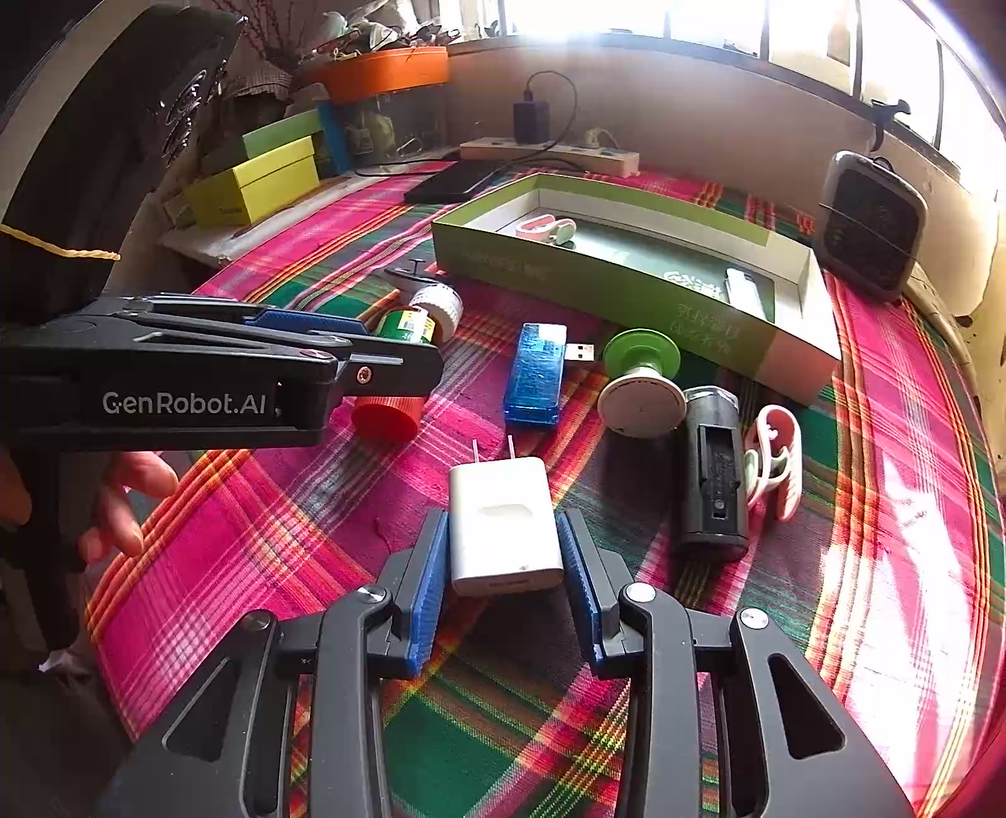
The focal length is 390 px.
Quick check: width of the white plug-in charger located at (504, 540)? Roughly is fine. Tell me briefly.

It measures about 31 mm.

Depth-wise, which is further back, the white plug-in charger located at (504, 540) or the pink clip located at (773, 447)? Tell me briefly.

the pink clip

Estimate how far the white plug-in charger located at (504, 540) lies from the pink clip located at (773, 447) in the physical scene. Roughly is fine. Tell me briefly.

They're about 117 mm apart.

